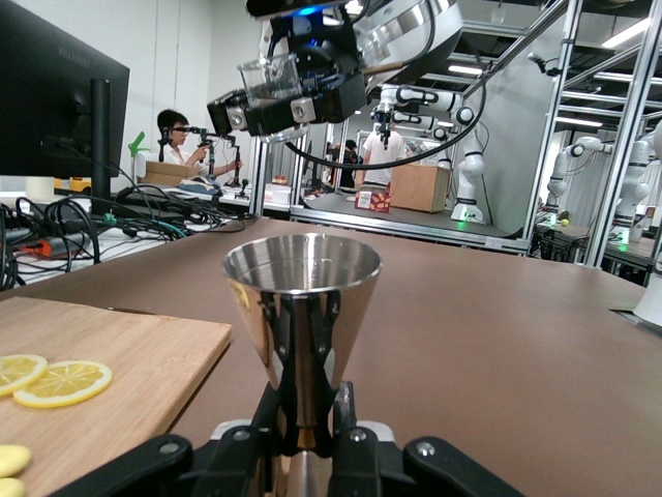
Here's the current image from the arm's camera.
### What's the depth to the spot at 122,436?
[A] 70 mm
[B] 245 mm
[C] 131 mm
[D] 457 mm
[B] 245 mm

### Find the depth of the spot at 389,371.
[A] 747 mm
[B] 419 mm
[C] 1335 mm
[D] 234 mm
[B] 419 mm

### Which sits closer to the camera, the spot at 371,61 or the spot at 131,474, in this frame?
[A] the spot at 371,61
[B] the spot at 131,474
[B] the spot at 131,474

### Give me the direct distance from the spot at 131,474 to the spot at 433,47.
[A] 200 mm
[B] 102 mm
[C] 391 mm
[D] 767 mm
[C] 391 mm

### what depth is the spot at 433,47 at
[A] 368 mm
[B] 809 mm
[A] 368 mm

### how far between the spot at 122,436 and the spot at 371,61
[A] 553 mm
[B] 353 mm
[B] 353 mm

